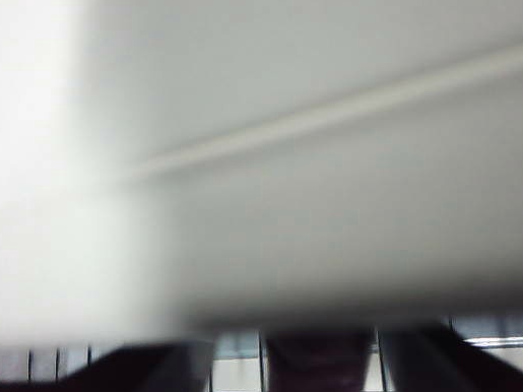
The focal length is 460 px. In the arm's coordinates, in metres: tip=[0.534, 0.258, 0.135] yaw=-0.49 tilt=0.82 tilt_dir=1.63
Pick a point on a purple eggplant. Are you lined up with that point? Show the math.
Purple eggplant: pixel (315, 386)
Where the gripper would land if it went straight down: (302, 296)
Error right in the image ≈ 0.024 m
Error up in the image ≈ -0.021 m
Image right, in the arm's axes = (cos(yaw), sin(yaw)) = (cos(-0.49), sin(-0.49)) = (0.882, -0.471)
Image up, in the arm's axes = (-sin(yaw), cos(yaw)) = (0.471, 0.882)
Move = error right · image right + error up · image up = 0.024 · (0.882, -0.471) + (-0.021) · (0.471, 0.882) = (0.011, -0.030) m
Target = tip + move = (0.534, 0.258) + (0.011, -0.030) = (0.545, 0.228) m
Length of the move = √(0.011² + (-0.030)²) = 0.032 m
Lined up (within 0.02 m)? 0.032 ≥ 0.02, so no
